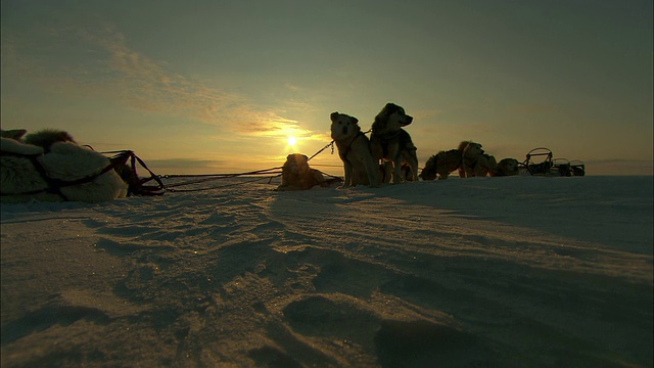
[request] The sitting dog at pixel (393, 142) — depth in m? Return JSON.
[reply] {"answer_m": 3.72}
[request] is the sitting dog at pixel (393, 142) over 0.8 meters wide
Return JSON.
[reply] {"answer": false}
